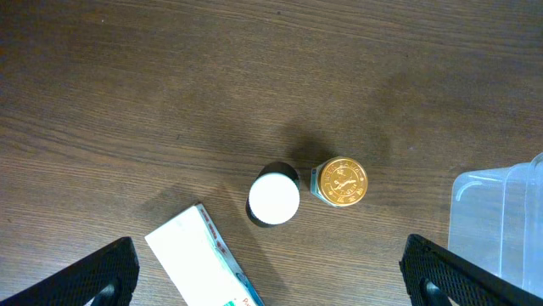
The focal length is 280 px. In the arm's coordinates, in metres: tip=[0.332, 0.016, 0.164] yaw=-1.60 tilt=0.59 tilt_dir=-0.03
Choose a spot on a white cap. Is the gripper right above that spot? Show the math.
White cap: at (274, 194)
Where the gripper would land: (270, 226)
Error right in the picture ≈ 0.002 m
Error up in the picture ≈ 0.019 m
Picture right, in the arm's axes = (cos(yaw), sin(yaw)) = (cos(-1.60), sin(-1.60)) = (-0.029, -1.000)
Picture up, in the arm's axes = (-sin(yaw), cos(yaw)) = (1.000, -0.029)
Move = error right · picture right + error up · picture up = 0.002 · (-0.029, -1.000) + 0.019 · (1.000, -0.029) = (0.019, -0.003) m
Target = tip + move = (0.332, 0.016) + (0.019, -0.003) = (0.351, 0.013) m
Distance to move = √(0.019² + (-0.003)²) = 0.019 m
Lined up (within 0.02 m)? 0.019 < 0.02, so yes
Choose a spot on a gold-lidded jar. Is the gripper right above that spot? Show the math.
Gold-lidded jar: at (338, 175)
Where the gripper would land: (270, 226)
Error right in the picture ≈ 0.053 m
Error up in the picture ≈ 0.035 m
Picture right, in the arm's axes = (cos(yaw), sin(yaw)) = (cos(-1.60), sin(-1.60)) = (-0.029, -1.000)
Picture up, in the arm's axes = (-sin(yaw), cos(yaw)) = (1.000, -0.029)
Move = error right · picture right + error up · picture up = 0.053 · (-0.029, -1.000) + 0.035 · (1.000, -0.029) = (0.033, -0.054) m
Target = tip + move = (0.332, 0.016) + (0.033, -0.054) = (0.365, -0.038) m
Distance to move = √(0.033² + (-0.054)²) = 0.063 m
Lined up (within 0.02 m)? 0.063 ≥ 0.02, so no
